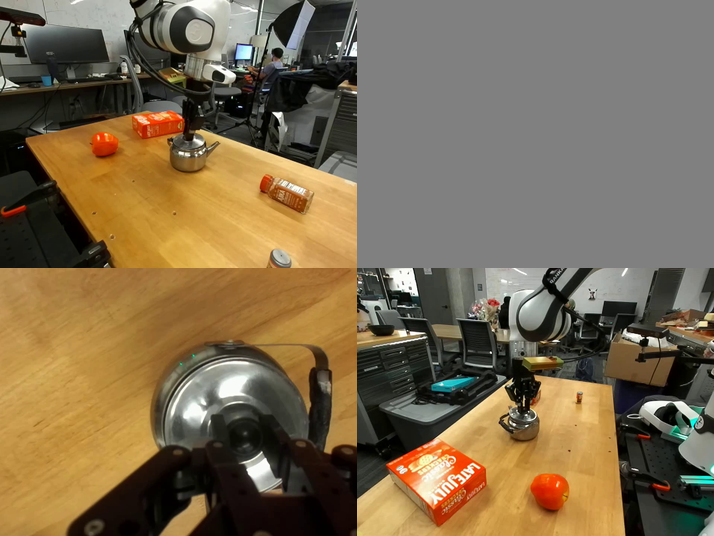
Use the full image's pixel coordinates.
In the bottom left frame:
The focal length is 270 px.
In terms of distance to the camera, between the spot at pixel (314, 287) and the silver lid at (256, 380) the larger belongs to the spot at pixel (314, 287).
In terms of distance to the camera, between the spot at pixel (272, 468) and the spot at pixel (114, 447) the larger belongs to the spot at pixel (114, 447).
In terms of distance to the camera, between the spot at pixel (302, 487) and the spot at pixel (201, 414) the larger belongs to the spot at pixel (201, 414).
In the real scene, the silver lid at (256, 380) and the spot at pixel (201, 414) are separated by 41 mm, point to point.
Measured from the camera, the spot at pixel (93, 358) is 245 mm away.
